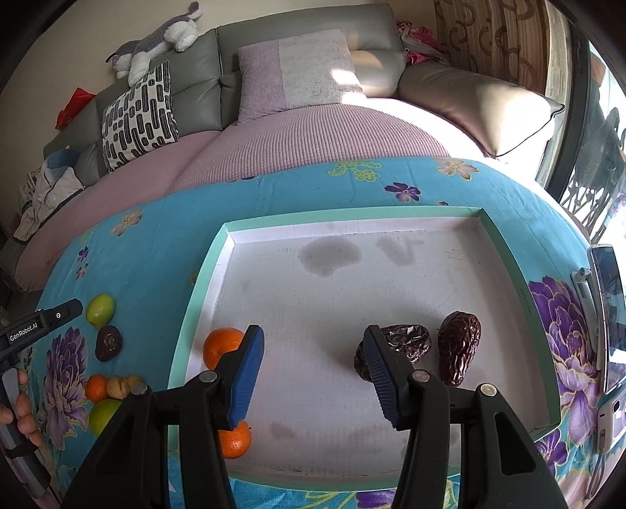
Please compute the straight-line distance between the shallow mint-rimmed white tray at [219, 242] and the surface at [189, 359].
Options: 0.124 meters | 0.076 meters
0.124 meters
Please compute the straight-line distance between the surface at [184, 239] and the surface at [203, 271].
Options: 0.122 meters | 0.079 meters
0.122 meters
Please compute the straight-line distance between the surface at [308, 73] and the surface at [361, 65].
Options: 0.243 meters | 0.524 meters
0.243 meters
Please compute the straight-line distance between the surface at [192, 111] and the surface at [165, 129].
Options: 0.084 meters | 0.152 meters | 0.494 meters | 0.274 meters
0.152 meters
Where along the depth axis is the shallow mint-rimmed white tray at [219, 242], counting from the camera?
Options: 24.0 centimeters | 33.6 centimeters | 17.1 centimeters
24.0 centimeters
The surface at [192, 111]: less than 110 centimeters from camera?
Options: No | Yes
Yes
